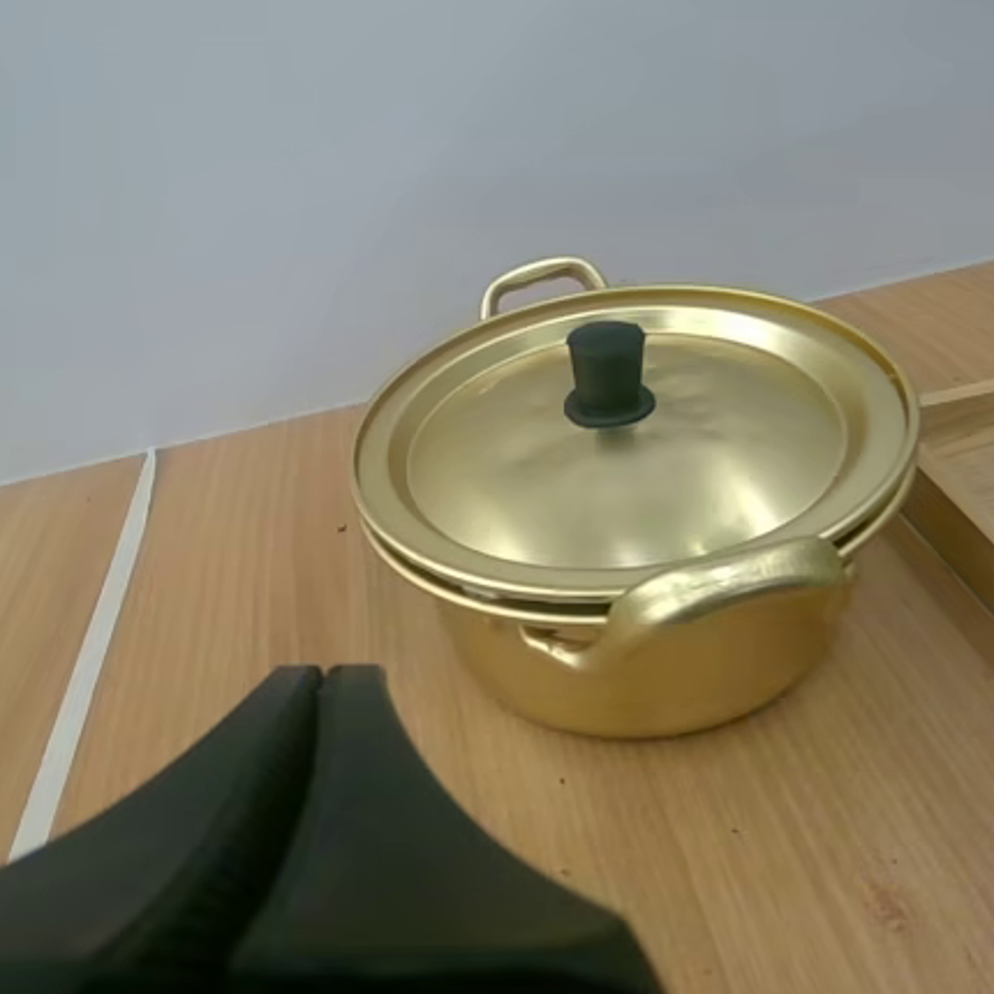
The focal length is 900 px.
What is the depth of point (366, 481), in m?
0.28
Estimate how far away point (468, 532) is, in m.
0.26
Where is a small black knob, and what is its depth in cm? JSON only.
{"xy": [609, 398], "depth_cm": 27.4}
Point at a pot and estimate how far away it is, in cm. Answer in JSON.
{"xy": [629, 484], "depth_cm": 25.3}
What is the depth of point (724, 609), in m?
0.19
